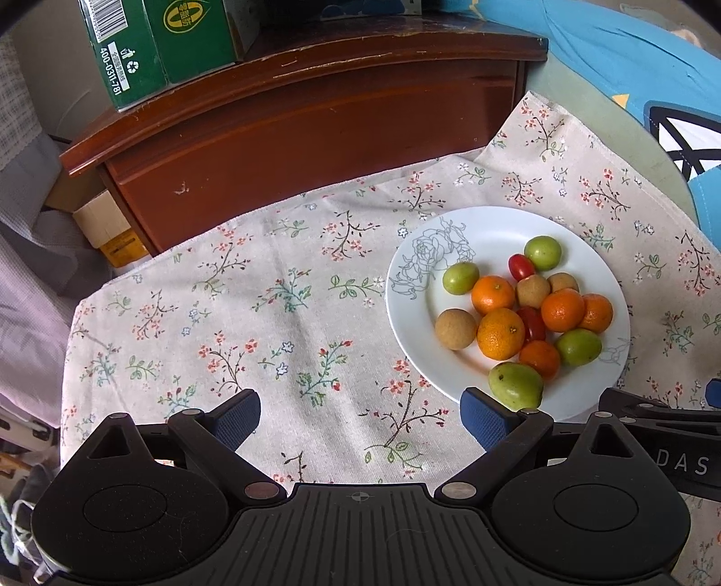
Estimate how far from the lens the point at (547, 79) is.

It's 0.265 m away.

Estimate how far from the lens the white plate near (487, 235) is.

It's 0.289 m away.

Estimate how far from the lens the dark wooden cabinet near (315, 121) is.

It's 0.273 m away.

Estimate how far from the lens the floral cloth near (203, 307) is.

It's 0.281 m away.

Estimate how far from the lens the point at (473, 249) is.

It's 0.282 m away.

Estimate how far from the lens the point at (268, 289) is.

It's 0.282 m away.

